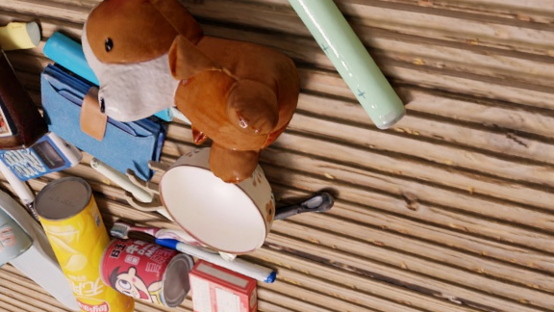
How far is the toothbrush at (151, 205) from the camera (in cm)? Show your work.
Edges: (83, 155), (228, 260)
Real span across the line of sight ≈ 19.3 cm
Apparent span = √((228 - 83)² + (260 - 155)²) = 179 px
Focal length ≈ 880 px
Depth = focal length · real span / apparent span = 880 · 19.3 / 179 = 94.9 cm
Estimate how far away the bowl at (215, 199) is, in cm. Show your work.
Edges: (162, 200), (274, 200)
Real span across the line of sight ≈ 10.6 cm
Apparent span = 274 - 162 = 112 px
Depth = focal length · real span / apparent span = 880 · 10.6 / 112 = 83.3 cm
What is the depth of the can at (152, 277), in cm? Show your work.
Edges: (100, 263), (190, 284)
Real span across the line of sight ≈ 10.7 cm
Apparent span = √((190 - 100)² + (284 - 263)²) = 92 px
Depth = focal length · real span / apparent span = 880 · 10.7 / 92 = 102.3 cm
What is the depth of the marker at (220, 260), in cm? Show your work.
Edges: (156, 239), (275, 278)
Real span across the line of sight ≈ 13.9 cm
Apparent span = √((275 - 156)² + (278 - 239)²) = 125 px
Depth = focal length · real span / apparent span = 880 · 13.9 / 125 = 97.9 cm
